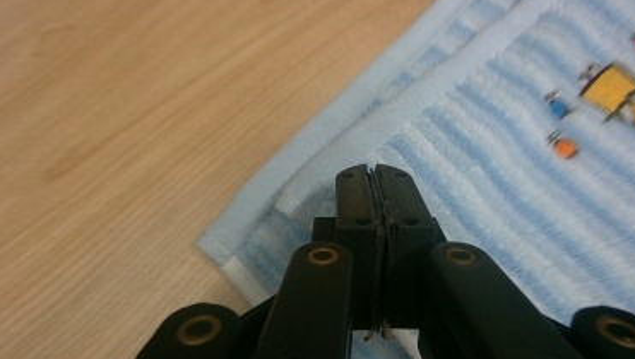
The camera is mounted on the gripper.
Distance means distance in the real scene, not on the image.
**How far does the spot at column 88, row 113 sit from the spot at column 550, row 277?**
192 mm

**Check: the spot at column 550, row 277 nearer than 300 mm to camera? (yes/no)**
yes

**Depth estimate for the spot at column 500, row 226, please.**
132 mm

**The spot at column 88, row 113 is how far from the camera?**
160 mm

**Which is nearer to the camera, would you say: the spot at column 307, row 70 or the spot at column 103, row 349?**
the spot at column 103, row 349

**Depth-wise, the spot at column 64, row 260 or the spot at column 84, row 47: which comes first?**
the spot at column 64, row 260

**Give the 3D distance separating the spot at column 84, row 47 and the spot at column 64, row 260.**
97 mm

